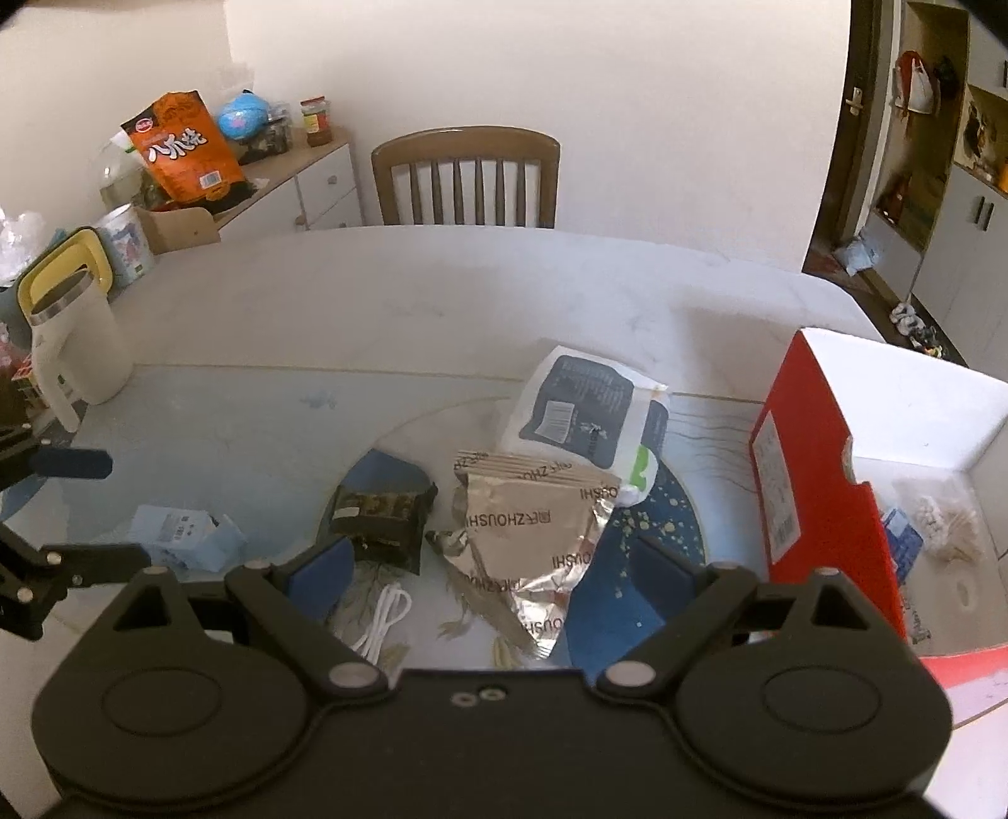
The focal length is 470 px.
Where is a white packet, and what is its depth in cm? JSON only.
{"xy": [589, 407], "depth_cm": 29.6}
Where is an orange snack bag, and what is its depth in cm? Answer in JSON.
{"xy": [183, 148], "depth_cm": 55.7}
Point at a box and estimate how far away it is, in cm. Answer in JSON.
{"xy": [862, 428], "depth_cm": 29.1}
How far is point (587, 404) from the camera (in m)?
0.298
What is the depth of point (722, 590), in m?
0.078
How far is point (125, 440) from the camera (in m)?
0.320
